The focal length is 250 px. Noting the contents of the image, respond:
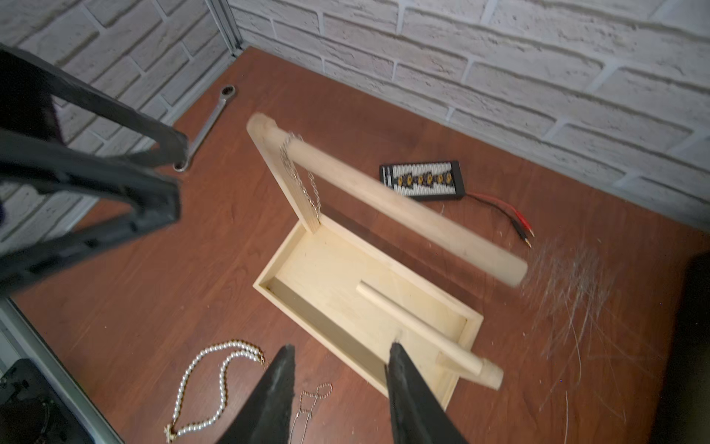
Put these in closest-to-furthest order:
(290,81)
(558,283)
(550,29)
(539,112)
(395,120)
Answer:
(550,29) < (558,283) < (539,112) < (395,120) < (290,81)

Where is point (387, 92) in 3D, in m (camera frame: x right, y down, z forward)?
(0.097, -0.251, 0.535)

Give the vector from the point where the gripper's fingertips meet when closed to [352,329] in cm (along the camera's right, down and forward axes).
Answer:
(1.5, 10.8, 28.4)

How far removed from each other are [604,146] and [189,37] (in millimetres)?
857

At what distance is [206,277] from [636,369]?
0.65m

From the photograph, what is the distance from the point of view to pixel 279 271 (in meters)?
0.42

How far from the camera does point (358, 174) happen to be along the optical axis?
0.637ft

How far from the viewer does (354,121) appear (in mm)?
524

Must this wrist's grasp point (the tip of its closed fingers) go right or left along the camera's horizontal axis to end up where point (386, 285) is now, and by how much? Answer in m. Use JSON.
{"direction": "right", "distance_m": 0.069}

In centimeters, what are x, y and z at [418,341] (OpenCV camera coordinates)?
(11.2, 16.9, 36.6)

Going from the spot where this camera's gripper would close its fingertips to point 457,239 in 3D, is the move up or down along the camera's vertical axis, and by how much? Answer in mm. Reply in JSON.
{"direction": "up", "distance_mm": 37}

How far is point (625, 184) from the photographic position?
1.413ft

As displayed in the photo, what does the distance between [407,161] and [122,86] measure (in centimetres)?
60.5

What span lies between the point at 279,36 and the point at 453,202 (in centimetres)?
54.0

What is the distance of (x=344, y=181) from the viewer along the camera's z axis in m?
0.20

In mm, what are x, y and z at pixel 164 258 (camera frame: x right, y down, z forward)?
(-317, 68, 444)

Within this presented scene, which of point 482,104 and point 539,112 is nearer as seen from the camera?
point 539,112

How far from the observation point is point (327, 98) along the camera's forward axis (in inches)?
21.75

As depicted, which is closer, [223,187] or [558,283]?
[558,283]

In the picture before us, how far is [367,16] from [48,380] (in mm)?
766

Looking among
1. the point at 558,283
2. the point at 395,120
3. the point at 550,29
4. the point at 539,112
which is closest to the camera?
the point at 550,29

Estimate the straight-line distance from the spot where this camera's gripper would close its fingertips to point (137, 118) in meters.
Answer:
0.15

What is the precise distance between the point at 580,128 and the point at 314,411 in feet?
1.88

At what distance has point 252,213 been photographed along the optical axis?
1.522 feet

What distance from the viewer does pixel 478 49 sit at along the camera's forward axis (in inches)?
15.13

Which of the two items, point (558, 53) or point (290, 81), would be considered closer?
point (558, 53)

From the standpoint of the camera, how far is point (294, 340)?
381mm
